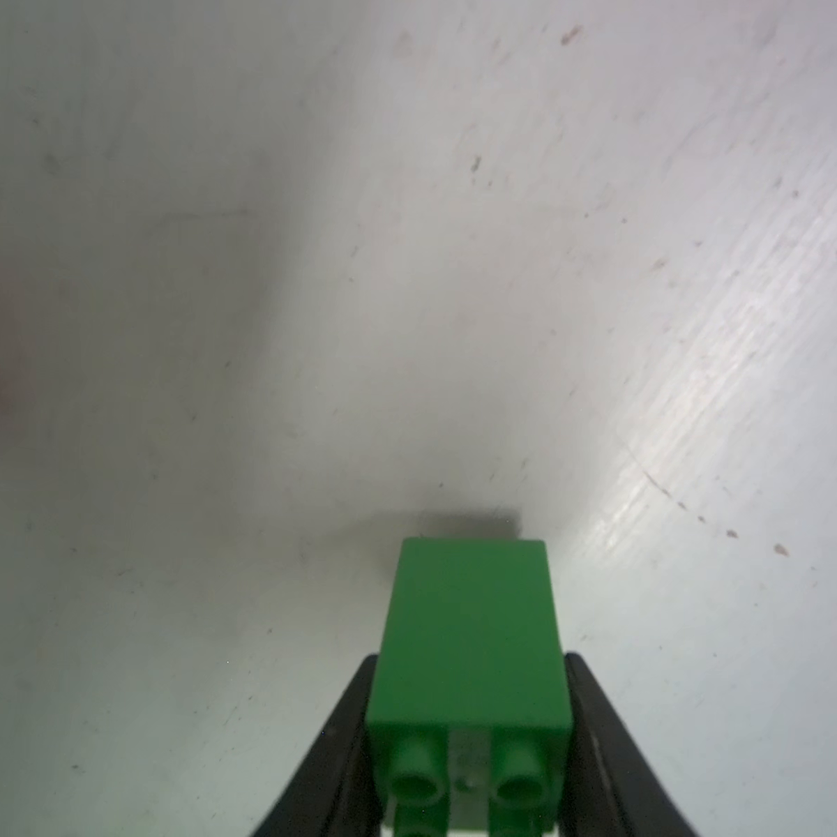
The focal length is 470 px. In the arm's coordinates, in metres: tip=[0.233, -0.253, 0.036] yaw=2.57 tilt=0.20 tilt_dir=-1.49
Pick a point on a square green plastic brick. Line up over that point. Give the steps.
Square green plastic brick: at (471, 702)
Going straight down, the gripper lands at: (476, 678)
Offset right in the picture ≈ 0.002 m
Offset up in the picture ≈ 0.013 m, after correcting for the viewing angle (in raw pixels, the point is below the landing spot)
Picture right, in the arm's axes = (cos(yaw), sin(yaw)) = (cos(2.57), sin(2.57)) = (-0.841, 0.541)
Picture up, in the arm's axes = (-sin(yaw), cos(yaw)) = (-0.541, -0.841)
Move = offset right × picture right + offset up × picture up = 0.002 × (-0.841, 0.541) + 0.013 × (-0.541, -0.841) = (-0.009, -0.010) m
New position = tip + move = (0.233, -0.253) + (-0.009, -0.010) = (0.224, -0.263) m
Length of the move = √((-0.009)² + (-0.010)²) = 0.013 m
Lined up before the move (within 0.02 m)? 0.013 < 0.02, so yes
